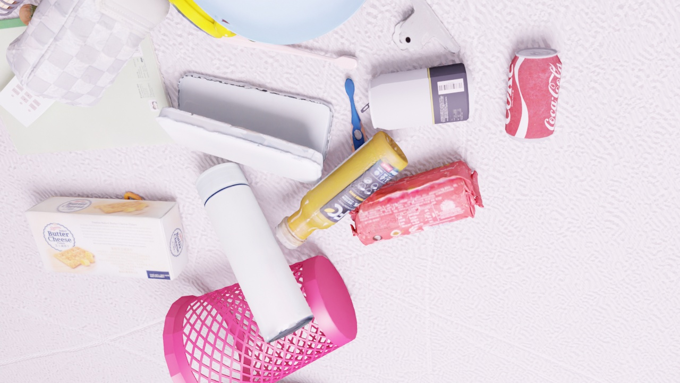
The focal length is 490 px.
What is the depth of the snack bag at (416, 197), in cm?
61.9
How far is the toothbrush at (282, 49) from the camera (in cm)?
57.9
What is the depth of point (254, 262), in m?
0.587
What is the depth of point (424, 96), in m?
0.529
